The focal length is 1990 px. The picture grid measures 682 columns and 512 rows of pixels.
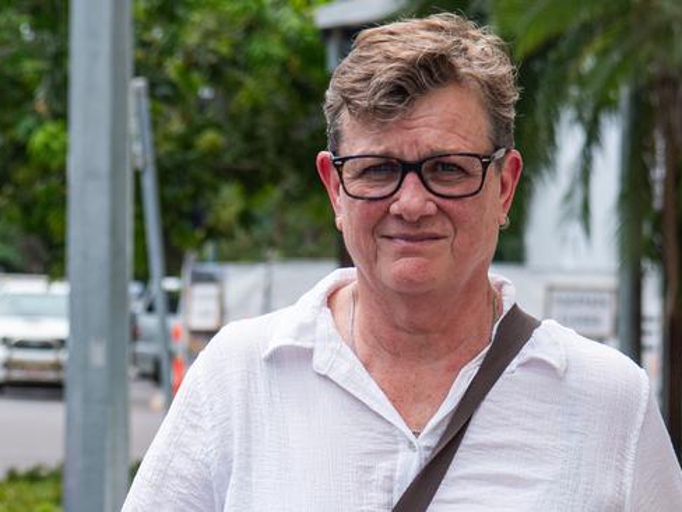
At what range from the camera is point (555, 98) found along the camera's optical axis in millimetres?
11153

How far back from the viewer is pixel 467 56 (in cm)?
263

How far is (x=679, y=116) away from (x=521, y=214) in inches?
56.3

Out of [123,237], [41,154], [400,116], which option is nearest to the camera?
[400,116]

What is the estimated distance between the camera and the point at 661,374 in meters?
16.3

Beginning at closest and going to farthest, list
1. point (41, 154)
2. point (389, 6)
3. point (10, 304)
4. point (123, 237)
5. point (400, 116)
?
point (400, 116)
point (123, 237)
point (389, 6)
point (41, 154)
point (10, 304)

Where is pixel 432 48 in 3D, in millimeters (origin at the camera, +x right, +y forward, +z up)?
(119, 2590, 270)

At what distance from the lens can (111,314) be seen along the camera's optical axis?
906cm

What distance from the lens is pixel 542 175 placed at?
465 inches

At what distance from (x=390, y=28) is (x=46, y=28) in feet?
45.8

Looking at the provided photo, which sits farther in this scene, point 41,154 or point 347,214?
point 41,154

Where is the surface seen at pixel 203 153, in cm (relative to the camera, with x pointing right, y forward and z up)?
(-120, 1726, 89)

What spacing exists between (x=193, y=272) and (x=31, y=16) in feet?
29.0

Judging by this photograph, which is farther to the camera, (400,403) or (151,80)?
(151,80)

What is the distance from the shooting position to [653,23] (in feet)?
31.4

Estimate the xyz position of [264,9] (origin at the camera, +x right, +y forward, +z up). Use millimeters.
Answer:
(-682, 17804, 2207)

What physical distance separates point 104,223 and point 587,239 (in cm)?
607

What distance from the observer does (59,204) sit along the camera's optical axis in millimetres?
16466

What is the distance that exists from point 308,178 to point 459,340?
14928mm

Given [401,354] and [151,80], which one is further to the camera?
[151,80]

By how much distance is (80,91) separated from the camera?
9.07 m

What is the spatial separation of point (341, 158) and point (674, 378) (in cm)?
1322

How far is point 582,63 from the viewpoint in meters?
10.8
